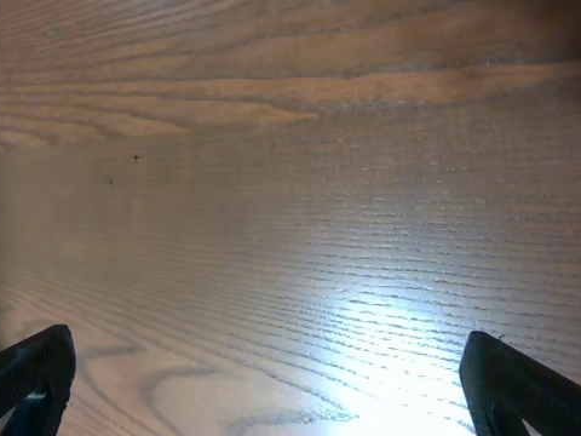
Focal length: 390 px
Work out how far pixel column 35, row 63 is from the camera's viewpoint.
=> 368 millimeters.
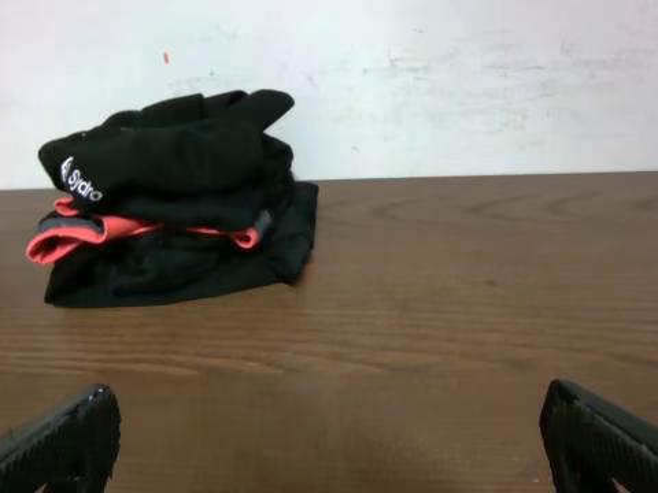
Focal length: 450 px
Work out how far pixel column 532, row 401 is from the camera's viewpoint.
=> 294 millimeters.
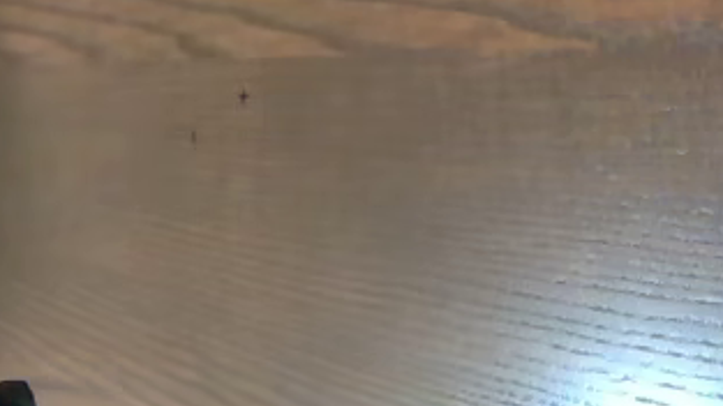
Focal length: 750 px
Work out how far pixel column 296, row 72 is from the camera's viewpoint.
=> 313 millimeters.
